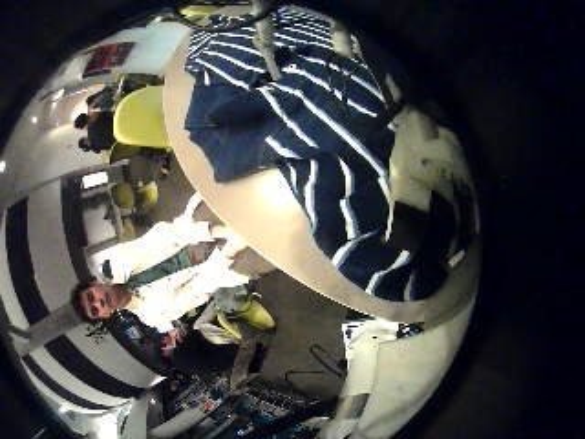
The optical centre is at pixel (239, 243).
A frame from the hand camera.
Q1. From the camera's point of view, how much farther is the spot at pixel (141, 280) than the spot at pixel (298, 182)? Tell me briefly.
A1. Something like 17.5 inches.

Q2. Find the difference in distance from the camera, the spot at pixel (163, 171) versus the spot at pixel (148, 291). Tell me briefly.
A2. Around 43.7 inches, I think.

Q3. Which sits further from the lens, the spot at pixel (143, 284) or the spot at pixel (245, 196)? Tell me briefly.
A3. The spot at pixel (143, 284) is further.

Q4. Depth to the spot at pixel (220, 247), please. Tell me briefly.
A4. About 22.4 inches.

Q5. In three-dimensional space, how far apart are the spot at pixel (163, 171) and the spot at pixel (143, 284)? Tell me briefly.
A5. About 69.9 inches apart.

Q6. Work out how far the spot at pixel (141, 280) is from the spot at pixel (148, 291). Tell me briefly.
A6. I get 2.5 inches.

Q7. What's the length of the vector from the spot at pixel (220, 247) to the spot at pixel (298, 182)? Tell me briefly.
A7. Approximately 18.8 inches.

